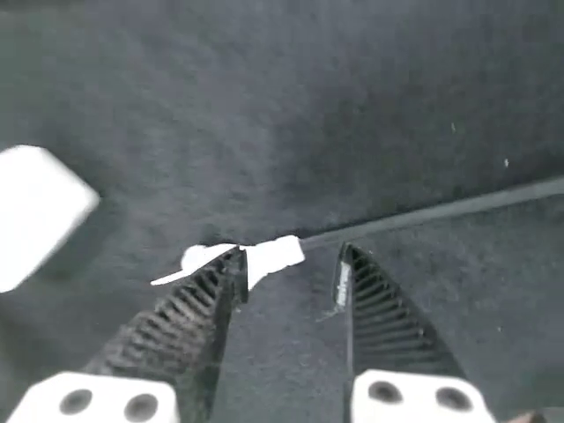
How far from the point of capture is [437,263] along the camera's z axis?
144 millimetres

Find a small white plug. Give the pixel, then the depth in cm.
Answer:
(269, 254), 15.0 cm

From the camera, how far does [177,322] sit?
0.316 ft

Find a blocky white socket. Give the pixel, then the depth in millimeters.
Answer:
[39,215], 135 millimeters

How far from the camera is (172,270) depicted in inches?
6.28

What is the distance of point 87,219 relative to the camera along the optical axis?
0.15 meters

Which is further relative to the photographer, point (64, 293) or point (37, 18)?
point (64, 293)

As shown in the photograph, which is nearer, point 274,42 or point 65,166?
point 274,42

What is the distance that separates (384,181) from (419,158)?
13 millimetres

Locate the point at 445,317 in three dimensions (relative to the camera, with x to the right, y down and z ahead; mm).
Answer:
(64, 43, 153)

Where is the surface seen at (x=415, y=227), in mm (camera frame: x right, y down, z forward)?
(48, 8, 139)

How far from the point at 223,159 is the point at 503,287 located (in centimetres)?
11.0

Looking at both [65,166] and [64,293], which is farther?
[64,293]

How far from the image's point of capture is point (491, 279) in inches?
5.67

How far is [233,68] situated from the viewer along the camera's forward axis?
0.13 meters

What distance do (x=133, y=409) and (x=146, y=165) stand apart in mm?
89

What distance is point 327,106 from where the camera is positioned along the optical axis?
12.7cm

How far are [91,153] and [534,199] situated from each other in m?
0.15

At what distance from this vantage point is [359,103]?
12.5cm
